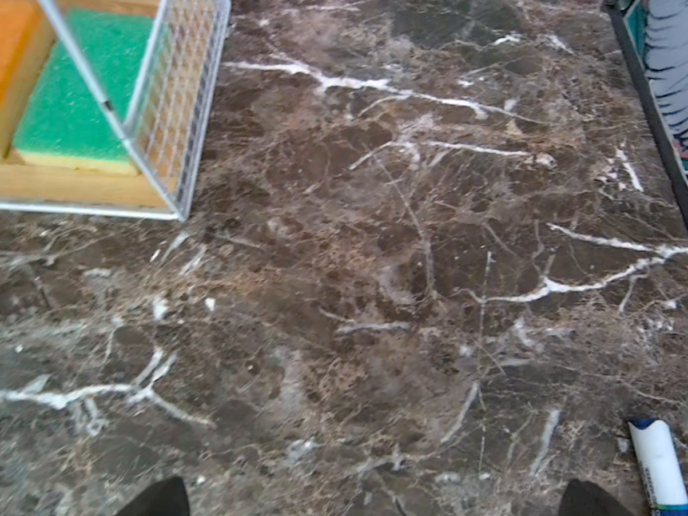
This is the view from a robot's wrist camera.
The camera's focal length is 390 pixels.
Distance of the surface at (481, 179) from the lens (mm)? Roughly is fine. The surface at (481, 179) sits about 300 mm away.
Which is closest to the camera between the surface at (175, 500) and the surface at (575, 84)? It's the surface at (175, 500).
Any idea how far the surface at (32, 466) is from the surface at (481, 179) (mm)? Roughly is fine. Around 334 mm.
